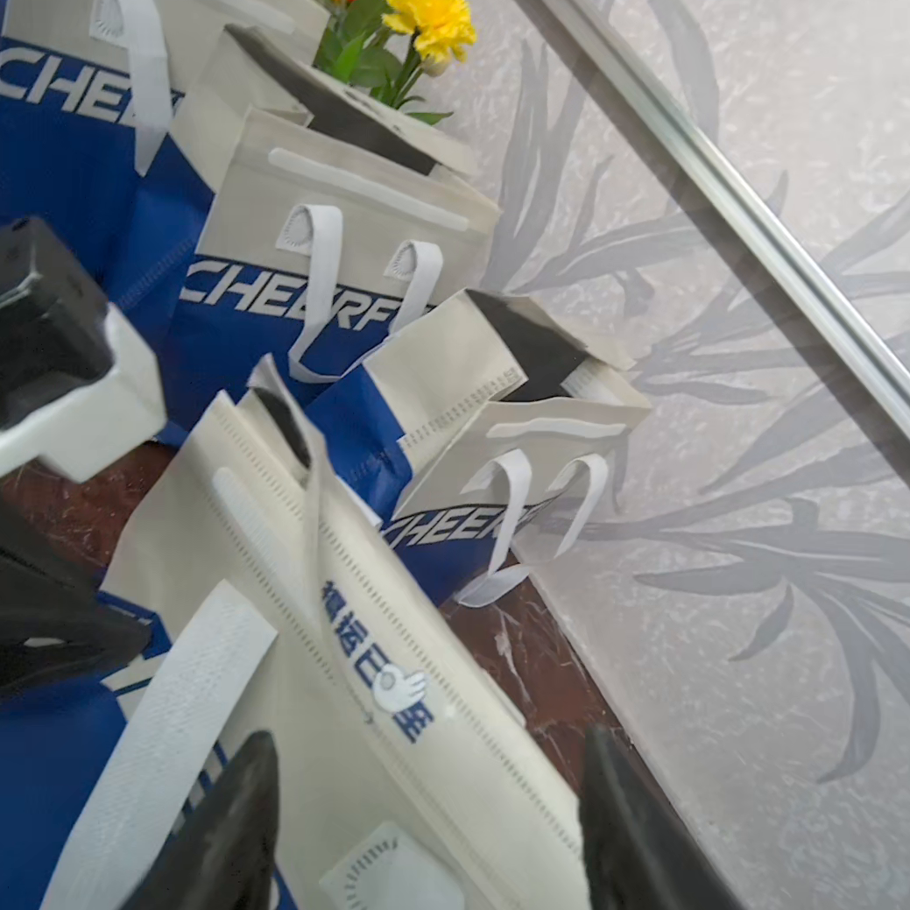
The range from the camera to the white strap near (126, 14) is 34.8 cm.
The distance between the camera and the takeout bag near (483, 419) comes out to 27.8 cm.
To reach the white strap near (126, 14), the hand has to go left.
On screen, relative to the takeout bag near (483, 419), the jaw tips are lower.
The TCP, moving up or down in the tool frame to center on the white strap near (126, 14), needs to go 13.1 cm up.
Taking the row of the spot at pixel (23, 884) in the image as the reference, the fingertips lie above it.
